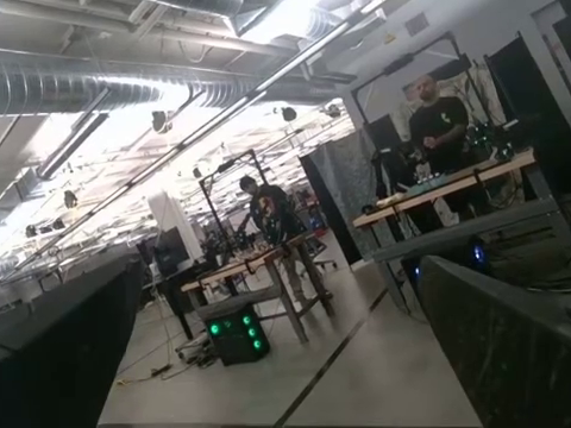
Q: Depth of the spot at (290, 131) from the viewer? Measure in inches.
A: approximately 194.6 in
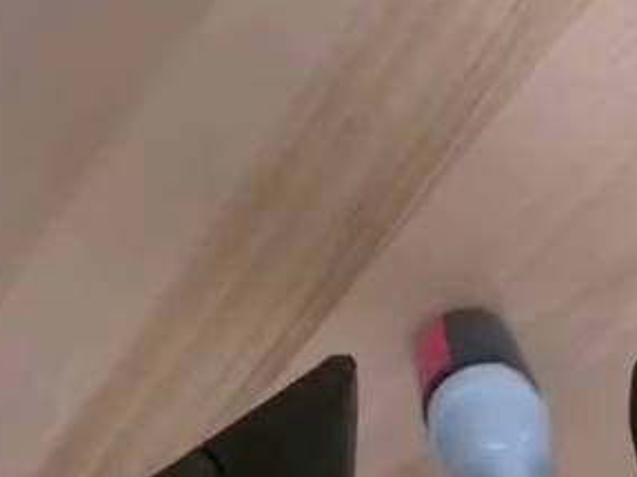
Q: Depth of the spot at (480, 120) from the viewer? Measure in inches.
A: approximately 4.5 in
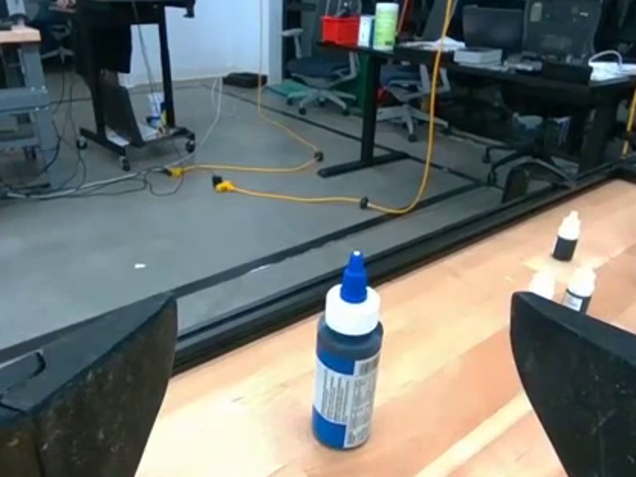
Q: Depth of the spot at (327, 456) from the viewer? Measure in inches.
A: approximately 11.0 in
